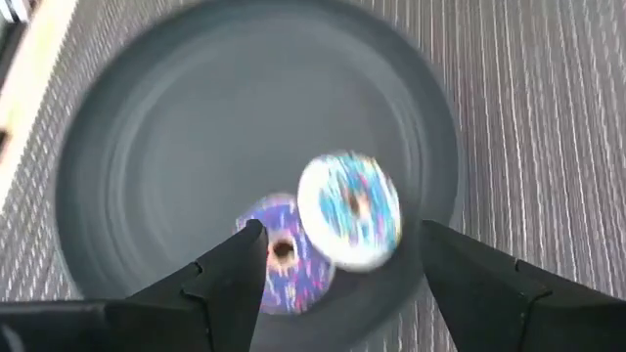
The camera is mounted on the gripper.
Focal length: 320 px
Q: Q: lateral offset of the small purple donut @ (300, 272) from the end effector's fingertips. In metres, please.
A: Best guess: 0.016 metres left.
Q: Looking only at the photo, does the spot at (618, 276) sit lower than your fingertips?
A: Yes.
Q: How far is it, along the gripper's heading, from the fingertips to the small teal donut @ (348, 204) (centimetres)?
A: Estimated 2.3 centimetres.
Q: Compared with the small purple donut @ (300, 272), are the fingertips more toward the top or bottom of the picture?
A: The fingertips are closer to the top edge than the small purple donut @ (300, 272).
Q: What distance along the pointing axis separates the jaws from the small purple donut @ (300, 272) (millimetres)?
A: Roughly 18 millimetres ahead of the tips.
